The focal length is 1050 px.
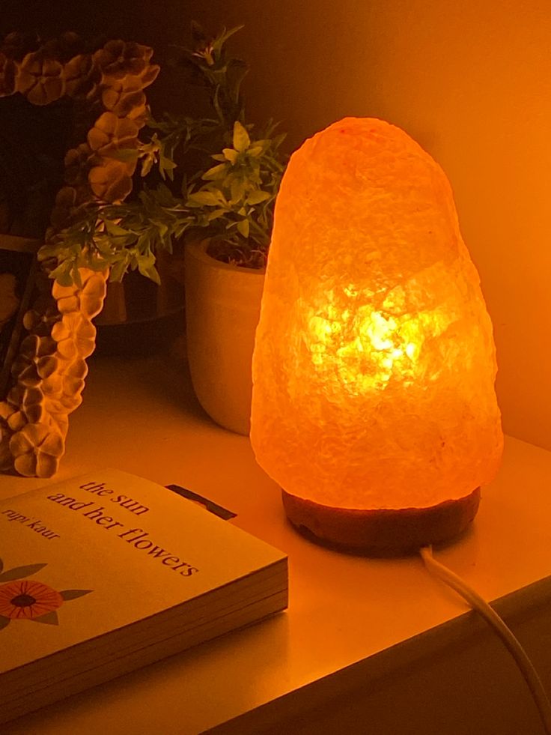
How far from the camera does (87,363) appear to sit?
3.68ft

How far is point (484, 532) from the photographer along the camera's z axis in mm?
785

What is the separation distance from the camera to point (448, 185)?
721 mm

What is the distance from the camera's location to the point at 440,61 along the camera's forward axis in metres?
0.89

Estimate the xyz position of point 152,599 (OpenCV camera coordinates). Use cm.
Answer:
(-7, 14, 63)

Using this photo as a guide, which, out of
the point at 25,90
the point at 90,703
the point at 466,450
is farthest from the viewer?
the point at 25,90

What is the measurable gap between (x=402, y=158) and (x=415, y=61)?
0.25 meters

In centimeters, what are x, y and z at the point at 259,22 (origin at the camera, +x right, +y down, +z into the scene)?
(-2, -35, 106)

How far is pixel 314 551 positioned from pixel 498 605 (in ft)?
0.46

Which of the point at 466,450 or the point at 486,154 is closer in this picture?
the point at 466,450

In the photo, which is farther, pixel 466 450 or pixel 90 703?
pixel 466 450

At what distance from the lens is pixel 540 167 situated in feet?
2.74

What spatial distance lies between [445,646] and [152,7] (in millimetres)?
841

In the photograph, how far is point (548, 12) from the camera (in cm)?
79

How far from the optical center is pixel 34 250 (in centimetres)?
90

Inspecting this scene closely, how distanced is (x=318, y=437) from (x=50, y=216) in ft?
1.08

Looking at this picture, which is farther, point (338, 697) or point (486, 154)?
point (486, 154)

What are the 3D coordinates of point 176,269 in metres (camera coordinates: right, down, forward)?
(-0.10, -0.10, 1.09)

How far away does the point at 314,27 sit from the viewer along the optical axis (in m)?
1.00

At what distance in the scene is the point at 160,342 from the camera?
3.77ft

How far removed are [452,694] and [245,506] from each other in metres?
0.22

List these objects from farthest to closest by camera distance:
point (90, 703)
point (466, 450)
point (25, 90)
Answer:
1. point (25, 90)
2. point (466, 450)
3. point (90, 703)

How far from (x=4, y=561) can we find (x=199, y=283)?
13.2 inches
